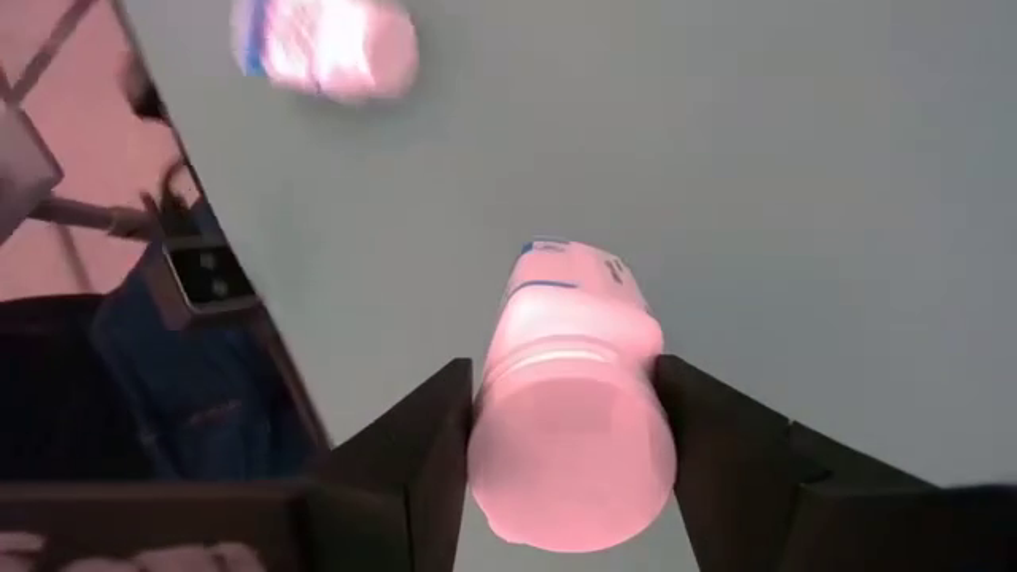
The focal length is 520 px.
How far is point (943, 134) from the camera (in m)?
0.173
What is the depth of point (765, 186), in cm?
19.7
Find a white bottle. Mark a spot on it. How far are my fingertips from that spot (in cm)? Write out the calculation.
Where the fingertips would meet: at (560, 376), depth ≈ 10.9 cm
White bottle: at (574, 466), depth ≈ 8.6 cm
Ahead = object depth − fingertip depth = 8.6 − 10.9 = -2.3 cm
Right of the fingertips ≈ 0.0 cm
Down from the fingertips ≈ 1.1 cm
Total distance = √(ahead² + right² + down²) = √((-2.3)² + 0.0² + 1.1²) = 2.5 cm
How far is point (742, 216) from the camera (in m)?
0.202
